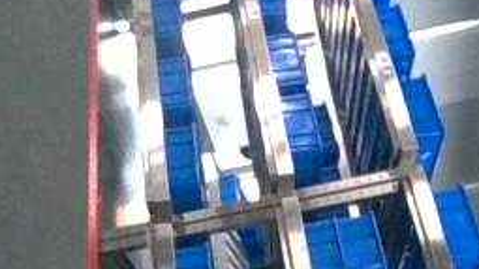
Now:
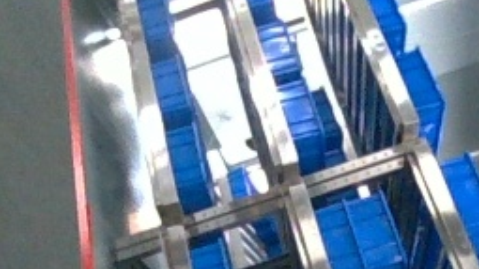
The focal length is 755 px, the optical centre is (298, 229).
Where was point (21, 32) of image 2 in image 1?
[53, 9]
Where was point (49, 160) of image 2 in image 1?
[67, 139]
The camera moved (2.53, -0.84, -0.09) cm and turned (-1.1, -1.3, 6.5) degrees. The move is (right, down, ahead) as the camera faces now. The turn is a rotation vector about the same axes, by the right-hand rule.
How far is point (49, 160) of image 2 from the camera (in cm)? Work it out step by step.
Match in image 1: (67, 139)
Lens distortion: small
Corrected for the turn = (67, 139) rotated by (1.1, 1.3, -6.5) degrees = (76, 151)
Shift in x = 76 - 49 = 27 px
Pixels from centre = 76 - 298 = -222 px
Depth = (focal length * move right - pixels from centre * move ahead) / shift = (755 * 2.53 - (-222) * (-0.09)) / 27 = (1910.15 - 19.98) / 27 = 1890.17 / 27 = 70.0 cm
